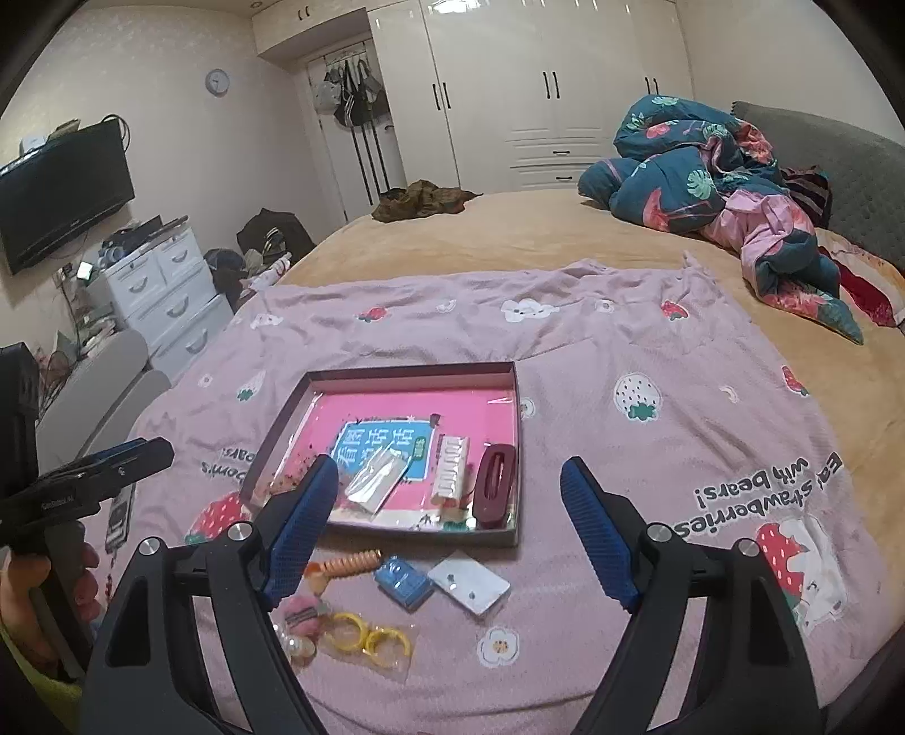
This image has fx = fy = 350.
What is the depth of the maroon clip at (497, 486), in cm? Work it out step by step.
Real span ≈ 3.7 cm
Edges: (475, 482), (513, 489)
Span in the image = sqrt((513 - 475)^2 + (489 - 482)^2) = 39 px
Distance from the camera = focal length * real span / span in the image = 350 * 3.7 / 39 = 33.2 cm
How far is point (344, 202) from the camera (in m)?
3.084
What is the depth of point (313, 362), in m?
0.554
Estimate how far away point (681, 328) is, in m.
0.453
